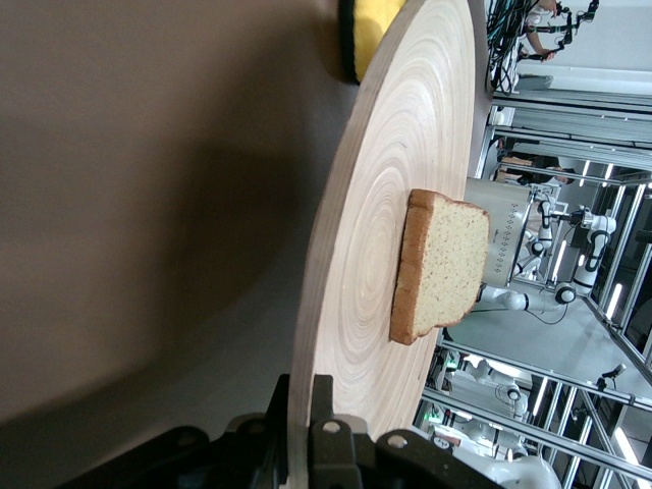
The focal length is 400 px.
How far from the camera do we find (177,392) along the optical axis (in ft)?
0.554

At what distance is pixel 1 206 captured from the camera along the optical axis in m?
0.092

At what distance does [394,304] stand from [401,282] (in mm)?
17

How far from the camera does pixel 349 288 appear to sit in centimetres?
21.2

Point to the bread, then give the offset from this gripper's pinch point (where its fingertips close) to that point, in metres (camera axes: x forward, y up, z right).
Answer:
(441,267), offset (0.146, 0.048, 0.099)

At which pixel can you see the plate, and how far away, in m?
(378, 204), 0.224 m

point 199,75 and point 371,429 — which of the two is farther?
point 371,429

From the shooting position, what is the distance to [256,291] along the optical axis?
211 millimetres

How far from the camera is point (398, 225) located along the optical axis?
10.65 inches

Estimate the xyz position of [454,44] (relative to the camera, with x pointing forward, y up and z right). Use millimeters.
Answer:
(226, 118, 72)

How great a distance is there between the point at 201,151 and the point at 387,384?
23.2 cm

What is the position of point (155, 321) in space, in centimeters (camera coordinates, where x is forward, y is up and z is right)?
(14.7, -2.7, -6.5)

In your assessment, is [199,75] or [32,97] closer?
[32,97]

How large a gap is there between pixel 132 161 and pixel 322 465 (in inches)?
4.06

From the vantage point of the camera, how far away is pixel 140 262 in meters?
0.134

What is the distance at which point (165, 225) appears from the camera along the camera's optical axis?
0.464 feet

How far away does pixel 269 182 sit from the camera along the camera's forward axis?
198 mm

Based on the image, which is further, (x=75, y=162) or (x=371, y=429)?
(x=371, y=429)

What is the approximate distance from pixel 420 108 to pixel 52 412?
0.719 ft
